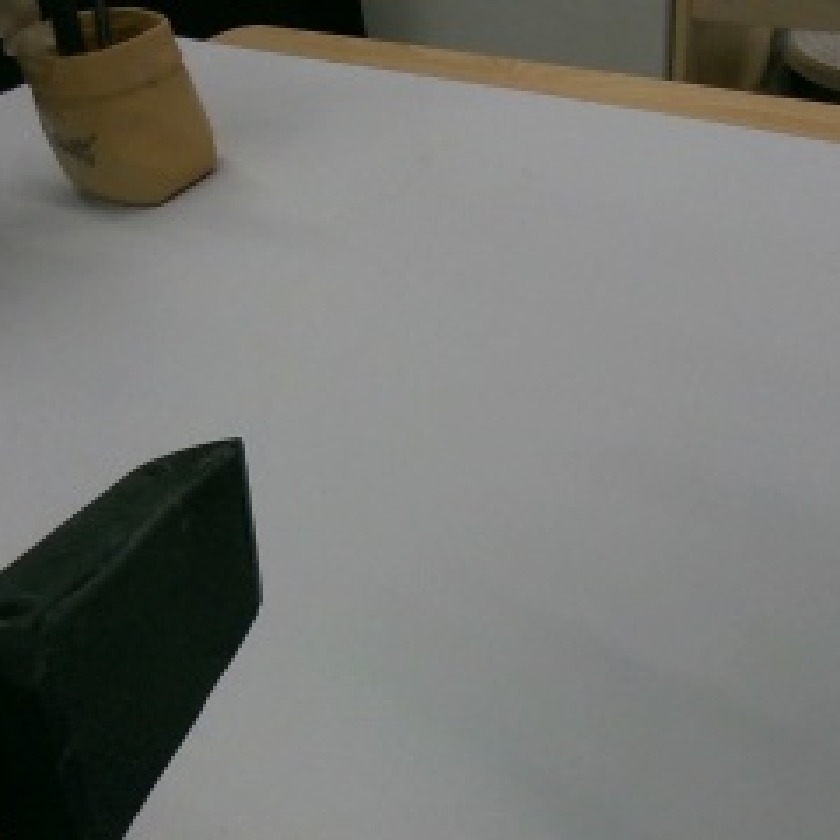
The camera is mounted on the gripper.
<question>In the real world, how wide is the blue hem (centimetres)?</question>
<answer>no blue hem in view</answer>
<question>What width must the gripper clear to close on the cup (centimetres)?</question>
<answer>7.3 centimeters</answer>
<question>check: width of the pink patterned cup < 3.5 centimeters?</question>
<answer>not in frame</answer>
